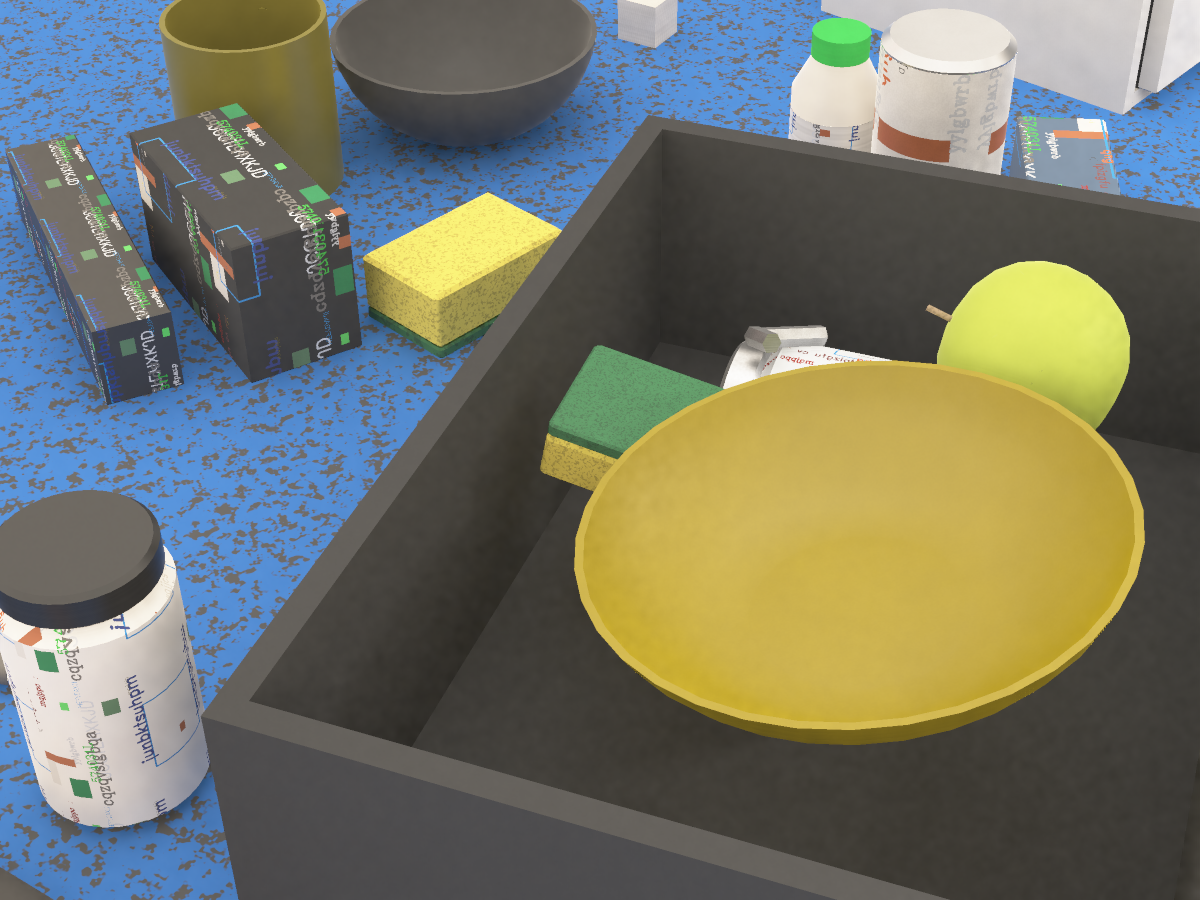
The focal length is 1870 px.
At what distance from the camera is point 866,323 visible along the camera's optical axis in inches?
34.08

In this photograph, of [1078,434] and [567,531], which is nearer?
[1078,434]

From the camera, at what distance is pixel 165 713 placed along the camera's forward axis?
657mm

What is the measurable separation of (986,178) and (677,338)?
0.582 feet

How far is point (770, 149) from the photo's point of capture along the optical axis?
0.83m

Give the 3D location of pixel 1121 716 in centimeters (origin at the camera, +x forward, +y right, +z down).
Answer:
(71.6, 20.0, 10.2)

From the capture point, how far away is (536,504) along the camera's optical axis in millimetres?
788

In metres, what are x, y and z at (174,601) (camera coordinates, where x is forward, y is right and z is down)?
(0.645, -0.147, 0.052)

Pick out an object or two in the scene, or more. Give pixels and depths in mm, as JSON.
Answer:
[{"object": "bowl", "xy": [463, 63], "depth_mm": 1134}, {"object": "jar", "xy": [100, 658], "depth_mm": 625}]

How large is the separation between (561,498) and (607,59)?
0.43m

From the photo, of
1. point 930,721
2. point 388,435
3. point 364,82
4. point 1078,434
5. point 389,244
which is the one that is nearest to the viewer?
point 930,721

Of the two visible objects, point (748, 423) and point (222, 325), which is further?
point (222, 325)

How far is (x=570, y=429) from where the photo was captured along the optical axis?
2.308 feet

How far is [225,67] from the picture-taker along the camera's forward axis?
0.96m

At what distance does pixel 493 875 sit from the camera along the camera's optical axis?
556 mm

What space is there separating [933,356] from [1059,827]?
0.856 feet

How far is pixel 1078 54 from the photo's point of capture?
1.10 meters

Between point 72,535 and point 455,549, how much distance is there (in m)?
0.14
